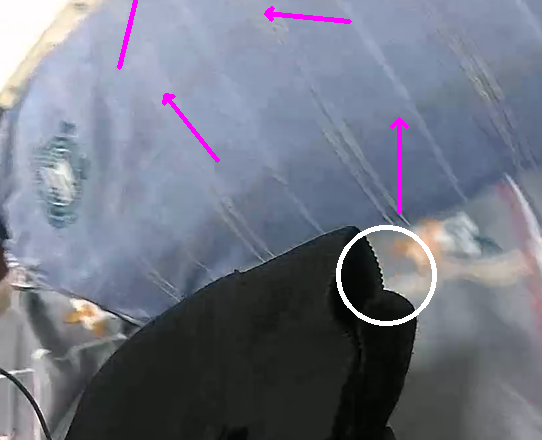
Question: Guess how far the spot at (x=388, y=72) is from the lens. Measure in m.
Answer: around 0.373 m

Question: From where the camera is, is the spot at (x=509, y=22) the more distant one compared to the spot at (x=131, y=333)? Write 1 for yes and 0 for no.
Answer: 0

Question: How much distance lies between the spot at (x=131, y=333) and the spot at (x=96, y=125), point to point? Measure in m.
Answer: around 0.317 m

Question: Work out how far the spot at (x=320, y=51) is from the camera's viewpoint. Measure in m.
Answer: around 0.395 m

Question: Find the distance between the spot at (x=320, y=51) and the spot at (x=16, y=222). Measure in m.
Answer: around 0.572 m

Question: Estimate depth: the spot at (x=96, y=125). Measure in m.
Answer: around 0.525 m

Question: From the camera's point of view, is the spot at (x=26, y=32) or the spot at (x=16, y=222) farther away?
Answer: the spot at (x=26, y=32)

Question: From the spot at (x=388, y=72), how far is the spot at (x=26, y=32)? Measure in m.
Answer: around 0.804 m

